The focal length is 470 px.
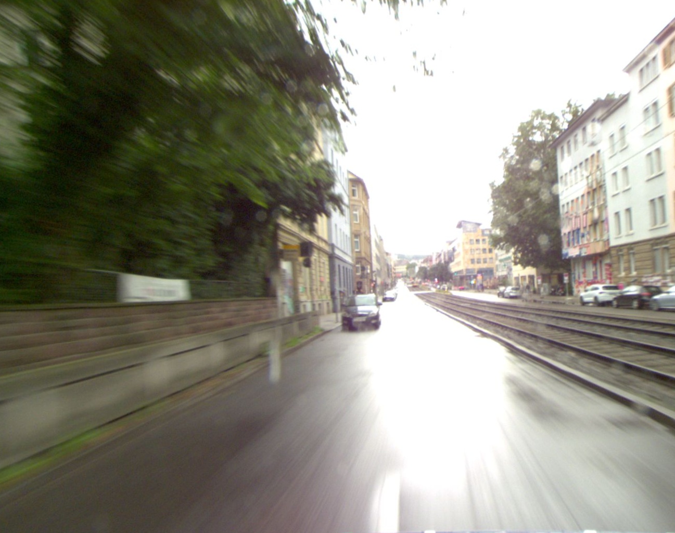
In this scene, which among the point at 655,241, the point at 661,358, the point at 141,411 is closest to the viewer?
the point at 141,411

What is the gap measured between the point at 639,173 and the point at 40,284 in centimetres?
3473

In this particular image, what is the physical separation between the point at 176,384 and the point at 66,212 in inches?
143

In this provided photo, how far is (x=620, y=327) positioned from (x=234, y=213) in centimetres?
1333

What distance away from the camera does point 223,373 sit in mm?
9354

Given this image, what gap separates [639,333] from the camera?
1074 centimetres

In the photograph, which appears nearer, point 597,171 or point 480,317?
point 480,317

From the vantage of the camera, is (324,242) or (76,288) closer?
(76,288)

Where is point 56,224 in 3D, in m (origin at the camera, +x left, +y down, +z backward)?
(4.43, -0.64, -8.94)

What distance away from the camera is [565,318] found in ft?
51.9

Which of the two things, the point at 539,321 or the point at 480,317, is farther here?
the point at 480,317

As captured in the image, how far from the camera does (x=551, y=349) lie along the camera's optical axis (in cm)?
932

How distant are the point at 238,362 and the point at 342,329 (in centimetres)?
1109

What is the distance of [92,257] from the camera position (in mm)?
11264

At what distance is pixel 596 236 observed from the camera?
4140 cm

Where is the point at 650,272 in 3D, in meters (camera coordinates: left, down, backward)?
(-21.89, 0.33, -29.43)

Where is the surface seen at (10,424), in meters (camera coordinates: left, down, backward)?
(2.73, 1.39, -4.68)

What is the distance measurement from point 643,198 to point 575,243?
1722 cm

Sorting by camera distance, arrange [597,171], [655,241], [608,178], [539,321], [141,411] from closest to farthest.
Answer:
[141,411]
[539,321]
[655,241]
[608,178]
[597,171]

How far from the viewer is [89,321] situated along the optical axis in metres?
9.02

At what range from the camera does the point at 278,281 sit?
2096cm

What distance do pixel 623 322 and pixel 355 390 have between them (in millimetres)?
9967

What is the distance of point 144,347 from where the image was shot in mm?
10619
